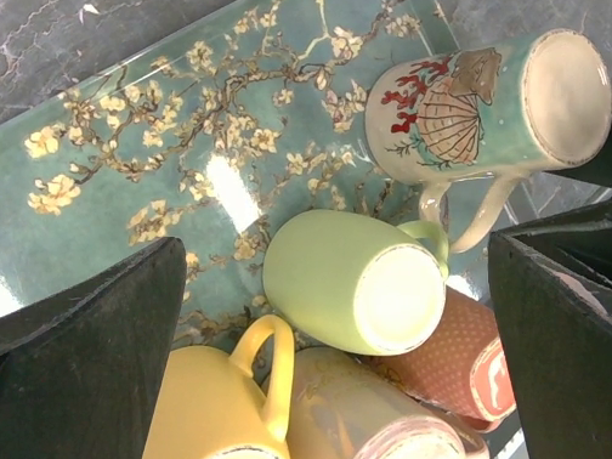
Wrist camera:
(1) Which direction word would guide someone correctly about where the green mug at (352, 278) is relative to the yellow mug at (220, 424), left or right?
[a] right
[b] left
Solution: [a]
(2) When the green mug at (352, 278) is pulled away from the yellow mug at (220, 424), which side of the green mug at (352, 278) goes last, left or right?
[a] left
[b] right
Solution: [a]
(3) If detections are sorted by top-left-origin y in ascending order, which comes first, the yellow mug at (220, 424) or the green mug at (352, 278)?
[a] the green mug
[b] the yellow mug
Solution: [a]
